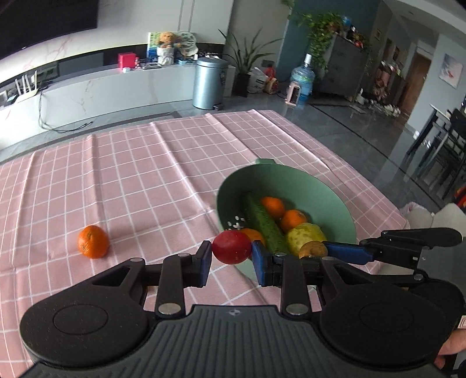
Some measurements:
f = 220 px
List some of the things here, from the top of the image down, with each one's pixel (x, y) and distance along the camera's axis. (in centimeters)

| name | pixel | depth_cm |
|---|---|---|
| potted plant | [321, 28] | 190.5 |
| potted plant | [244, 59] | 181.7 |
| red box | [126, 60] | 130.5 |
| blue water jug | [303, 75] | 209.8 |
| metal trash can | [210, 76] | 143.7 |
| green bowl | [298, 189] | 35.4 |
| orange fruit | [275, 207] | 33.0 |
| orange fruit | [291, 219] | 32.8 |
| green cucumber | [258, 219] | 29.5 |
| orange fruit | [253, 235] | 26.1 |
| orange fruit | [93, 241] | 23.5 |
| brown round fruit | [314, 248] | 18.1 |

